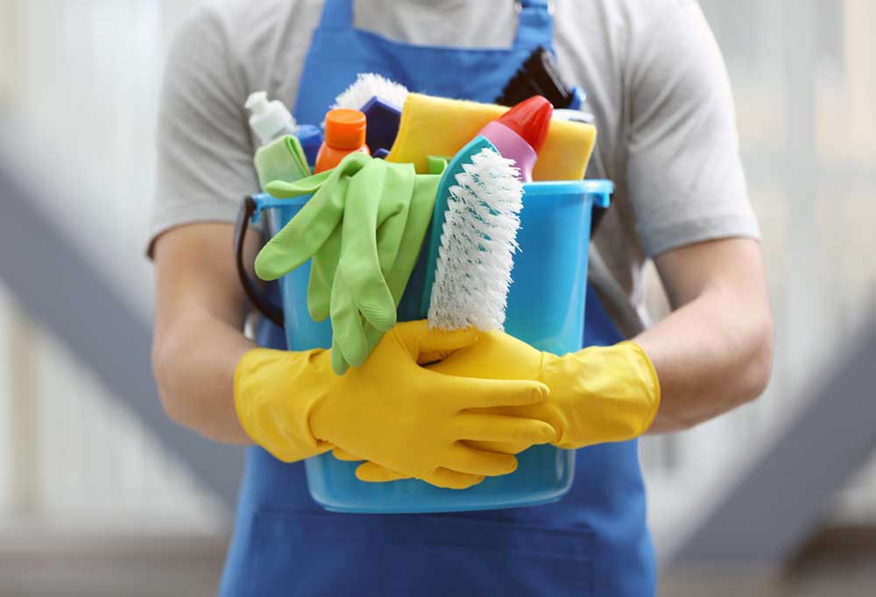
The blue plastic bucket measures 0.33 m across.
For the scrub brush @ 476,240, the width is 0.06 m.
To fit around the yellow rubber glove @ 387,408, the fingers should spread 0.11 m.
